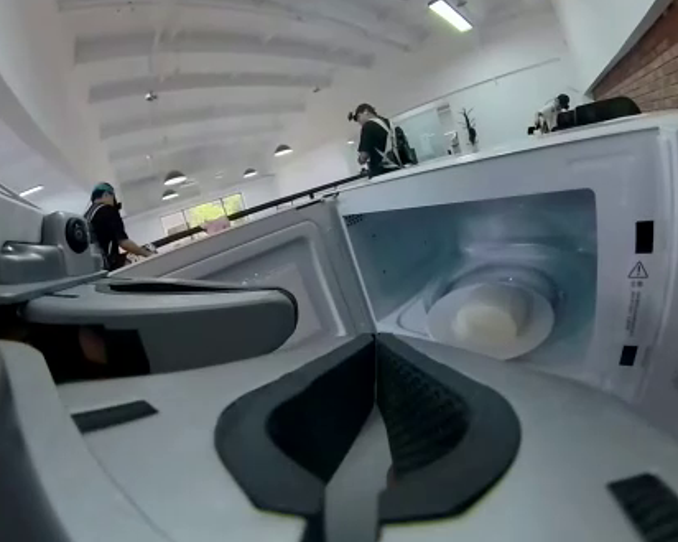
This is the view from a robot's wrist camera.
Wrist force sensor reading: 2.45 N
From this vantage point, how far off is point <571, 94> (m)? 2.10 m
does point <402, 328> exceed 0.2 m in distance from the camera Yes
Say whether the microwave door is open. Yes, it's open
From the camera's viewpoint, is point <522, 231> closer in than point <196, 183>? Yes
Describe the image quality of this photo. The room is brightly lit, but the picture is somewhat soft with wide-angle distortion.
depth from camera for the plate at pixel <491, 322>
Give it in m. 0.25 m
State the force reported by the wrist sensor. 2.45 N
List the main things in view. microwave, plate, gripper, two people, ceiling lights
